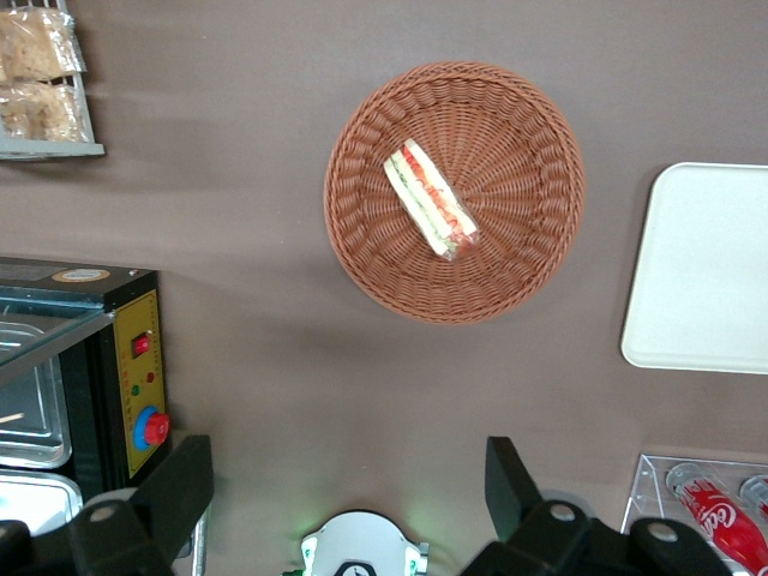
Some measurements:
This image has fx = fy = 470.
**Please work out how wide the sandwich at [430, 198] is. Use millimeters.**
about 51mm

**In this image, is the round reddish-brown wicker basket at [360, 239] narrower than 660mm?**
yes

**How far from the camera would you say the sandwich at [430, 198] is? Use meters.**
about 0.488m

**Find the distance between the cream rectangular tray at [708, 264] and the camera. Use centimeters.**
about 58.5cm

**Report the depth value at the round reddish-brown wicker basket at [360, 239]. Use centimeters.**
about 57.5cm

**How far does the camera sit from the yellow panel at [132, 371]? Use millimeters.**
about 577mm

